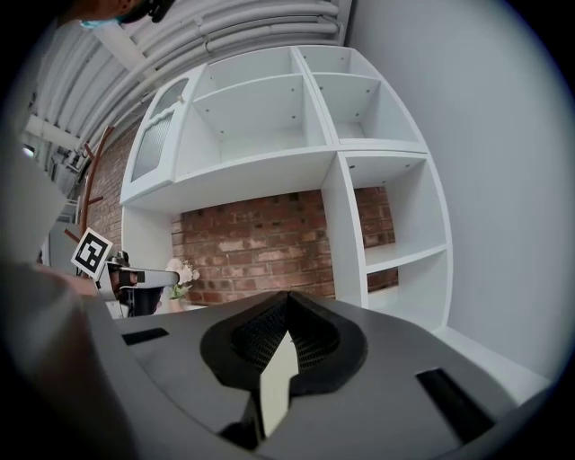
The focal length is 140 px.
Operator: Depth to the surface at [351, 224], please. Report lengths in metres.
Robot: approx. 0.260 m
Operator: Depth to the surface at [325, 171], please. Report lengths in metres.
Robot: approx. 0.363 m
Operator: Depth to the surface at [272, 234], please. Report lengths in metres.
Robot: approx. 0.578 m
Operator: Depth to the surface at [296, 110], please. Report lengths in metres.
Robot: approx. 0.449 m
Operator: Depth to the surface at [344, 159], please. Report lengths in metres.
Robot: approx. 0.266 m
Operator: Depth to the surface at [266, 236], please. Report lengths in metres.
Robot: approx. 0.579 m
